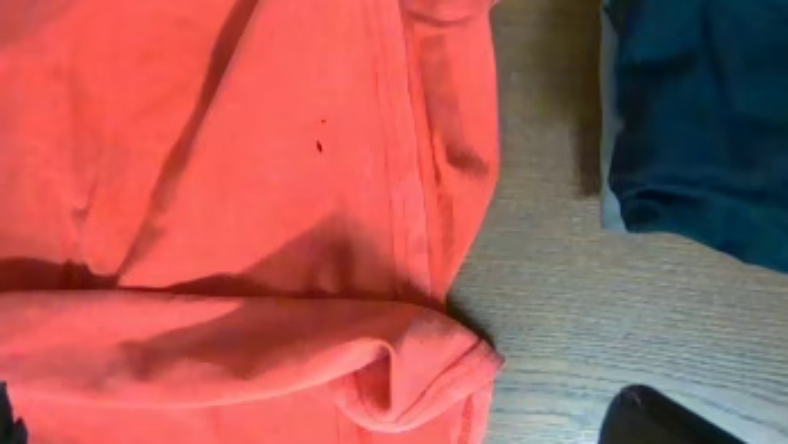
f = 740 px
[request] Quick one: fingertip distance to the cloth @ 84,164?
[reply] 10.1 inches.
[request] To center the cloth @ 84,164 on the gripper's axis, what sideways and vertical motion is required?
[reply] Left: 4.0 inches, down: 2.8 inches.
